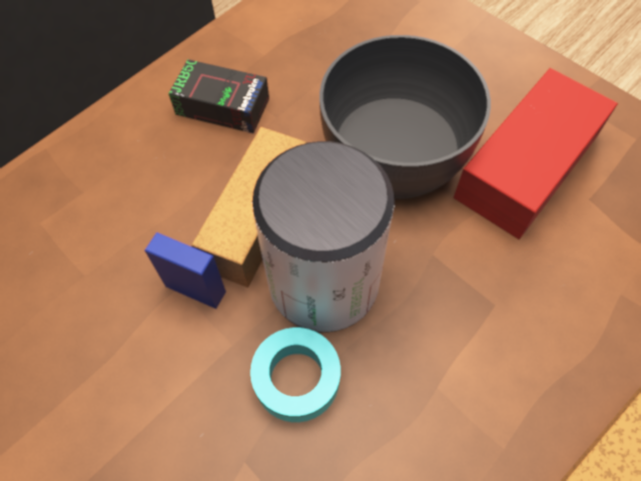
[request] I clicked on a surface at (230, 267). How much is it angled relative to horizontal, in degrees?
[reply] 90 deg
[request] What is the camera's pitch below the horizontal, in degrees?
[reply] 62 deg
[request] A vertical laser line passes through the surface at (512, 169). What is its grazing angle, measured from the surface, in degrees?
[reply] 90 deg
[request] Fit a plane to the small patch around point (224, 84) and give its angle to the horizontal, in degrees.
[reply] 0 deg
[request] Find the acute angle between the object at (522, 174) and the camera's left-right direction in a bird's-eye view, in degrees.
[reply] 51 deg
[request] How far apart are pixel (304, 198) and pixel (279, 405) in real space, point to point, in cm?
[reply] 12.5 cm
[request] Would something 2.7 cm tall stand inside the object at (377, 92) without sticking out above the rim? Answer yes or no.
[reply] Yes
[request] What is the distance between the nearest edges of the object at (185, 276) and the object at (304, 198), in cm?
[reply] 2.9 cm
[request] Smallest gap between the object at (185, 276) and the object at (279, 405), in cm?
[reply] 4.5 cm
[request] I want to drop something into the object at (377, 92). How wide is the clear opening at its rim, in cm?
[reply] 11.0 cm
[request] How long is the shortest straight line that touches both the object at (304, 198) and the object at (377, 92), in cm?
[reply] 2.9 cm
